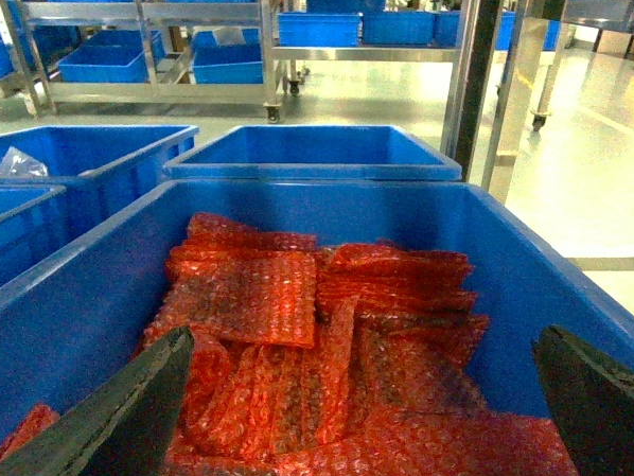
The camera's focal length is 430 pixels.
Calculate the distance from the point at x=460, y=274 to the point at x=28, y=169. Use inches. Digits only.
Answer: 28.9
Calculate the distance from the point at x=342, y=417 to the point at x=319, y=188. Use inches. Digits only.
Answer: 10.7
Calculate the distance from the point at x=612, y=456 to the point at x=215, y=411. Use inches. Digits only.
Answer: 9.0
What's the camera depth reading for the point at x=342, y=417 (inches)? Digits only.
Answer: 10.7
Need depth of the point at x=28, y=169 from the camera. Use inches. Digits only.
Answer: 29.1
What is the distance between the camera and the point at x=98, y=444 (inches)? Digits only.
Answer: 2.5
